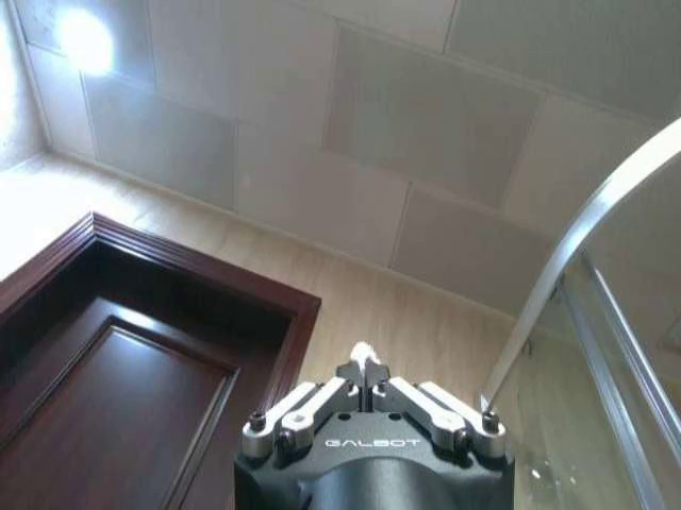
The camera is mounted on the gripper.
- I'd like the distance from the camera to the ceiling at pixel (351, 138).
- 113.1 centimeters
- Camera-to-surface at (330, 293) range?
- 120.6 centimeters
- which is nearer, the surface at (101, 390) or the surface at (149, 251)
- the surface at (101, 390)
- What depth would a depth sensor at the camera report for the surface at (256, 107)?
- 116.0 centimeters
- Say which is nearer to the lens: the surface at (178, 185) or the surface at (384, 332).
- the surface at (384, 332)
